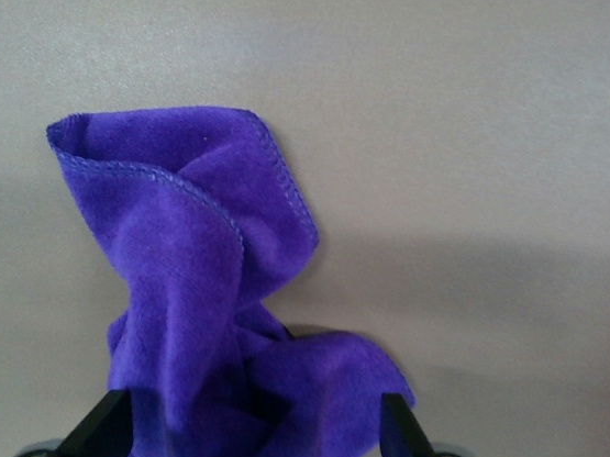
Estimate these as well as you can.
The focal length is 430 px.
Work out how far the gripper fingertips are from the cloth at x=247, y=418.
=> The cloth at x=247, y=418 is 0.6 inches away.
